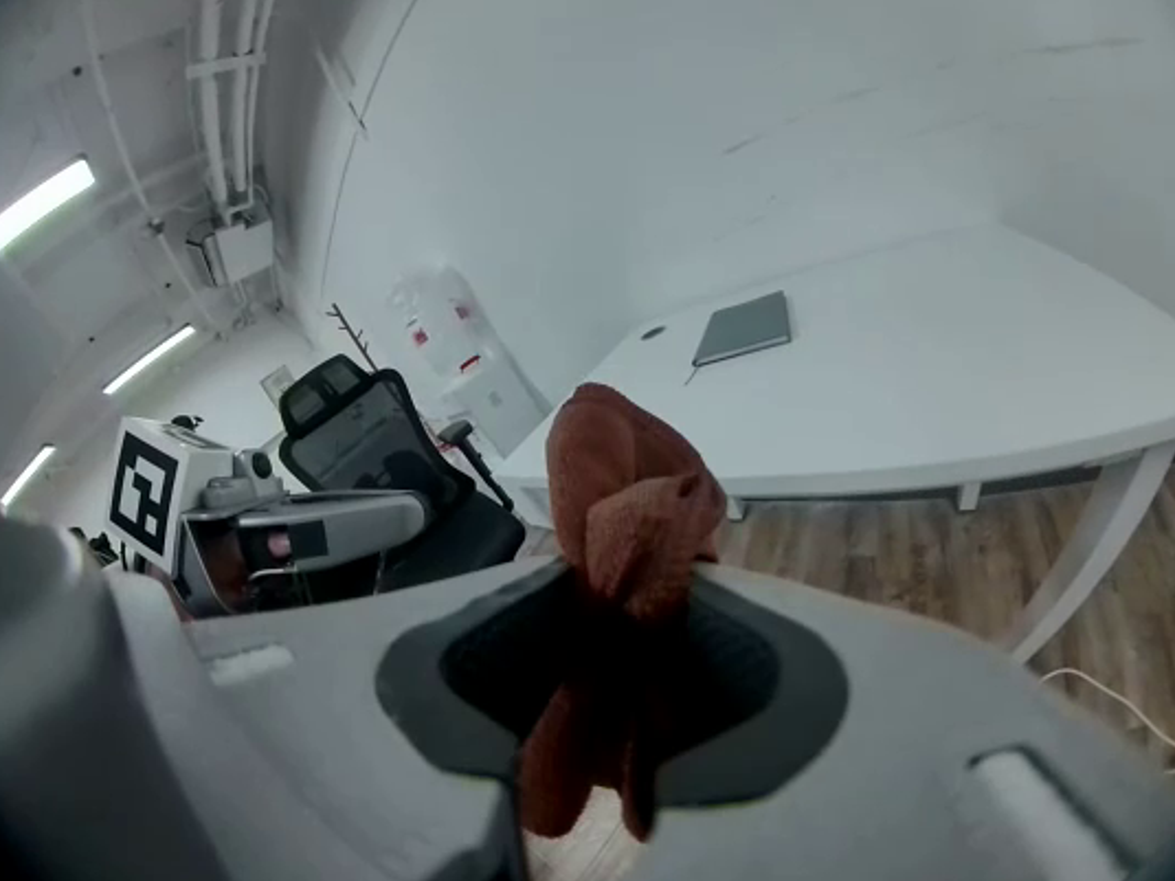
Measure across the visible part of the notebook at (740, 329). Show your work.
Actual span ≈ 16.3 cm
Endpoints: (699, 343), (788, 314)
Apparent span = √((788 − 699)² + (343 − 314)²) = 94 px
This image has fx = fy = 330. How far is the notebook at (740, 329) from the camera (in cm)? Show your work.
Distance = focal length × actual span ÷ apparent span = 330 × 16.3 ÷ 94 = 57.2 cm
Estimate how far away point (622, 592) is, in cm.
8.6
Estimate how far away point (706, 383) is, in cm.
48.9
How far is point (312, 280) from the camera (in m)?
2.71
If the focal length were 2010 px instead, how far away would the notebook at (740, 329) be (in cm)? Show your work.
Distance = focal length × actual span ÷ apparent span = 2010 × 16.3 ÷ 94 = 348.5 cm
